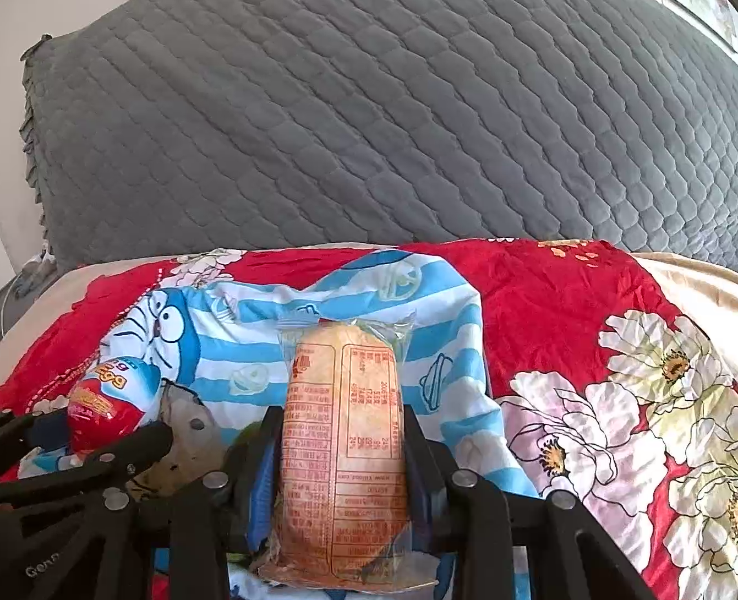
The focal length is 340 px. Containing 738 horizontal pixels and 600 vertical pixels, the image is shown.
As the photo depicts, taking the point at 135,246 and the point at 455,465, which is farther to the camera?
the point at 135,246

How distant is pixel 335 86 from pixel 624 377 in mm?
468

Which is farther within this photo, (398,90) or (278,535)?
(398,90)

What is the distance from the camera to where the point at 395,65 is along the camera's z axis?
14.99 inches

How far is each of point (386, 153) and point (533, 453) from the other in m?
0.403

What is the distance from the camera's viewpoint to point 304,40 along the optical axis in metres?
0.368

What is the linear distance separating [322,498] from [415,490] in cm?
2.5

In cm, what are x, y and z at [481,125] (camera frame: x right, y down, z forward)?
(16.0, -24.5, 41.0)

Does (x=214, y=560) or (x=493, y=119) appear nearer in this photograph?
(x=214, y=560)

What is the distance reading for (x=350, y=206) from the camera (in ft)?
1.539

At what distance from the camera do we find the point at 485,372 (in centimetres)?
18.4

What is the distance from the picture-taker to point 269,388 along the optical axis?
0.236m

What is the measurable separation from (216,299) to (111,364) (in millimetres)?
155

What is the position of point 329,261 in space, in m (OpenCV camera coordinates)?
(-0.044, -0.045, 0.385)

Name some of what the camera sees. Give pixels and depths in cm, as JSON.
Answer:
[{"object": "red floral bedsheet", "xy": [592, 295], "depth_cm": 27.8}, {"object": "wrapped bread roll", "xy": [345, 455], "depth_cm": 8.7}]

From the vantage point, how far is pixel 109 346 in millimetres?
225

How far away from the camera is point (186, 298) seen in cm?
28.6

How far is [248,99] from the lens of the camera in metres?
0.405
